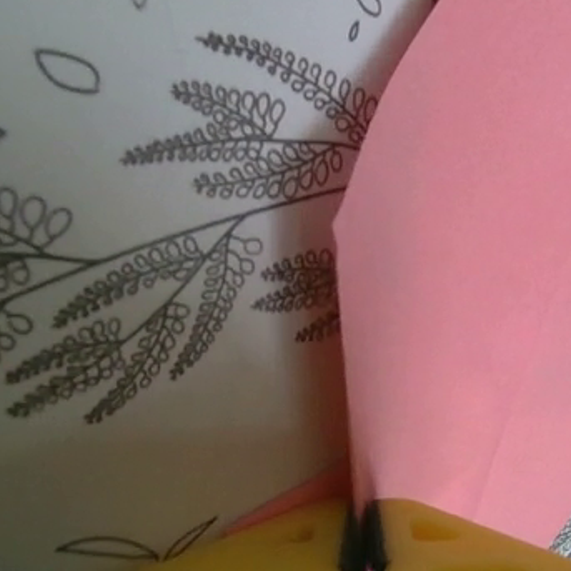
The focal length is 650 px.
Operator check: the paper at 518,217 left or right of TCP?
right
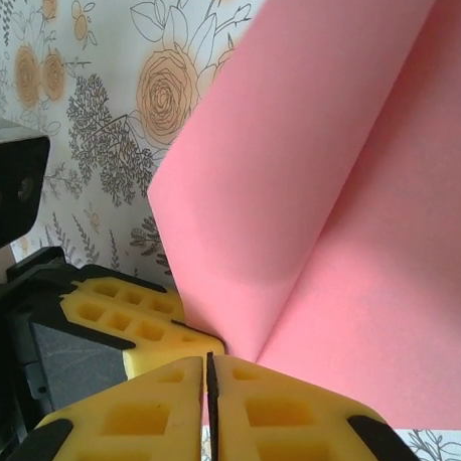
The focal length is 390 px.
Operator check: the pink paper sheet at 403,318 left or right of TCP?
right
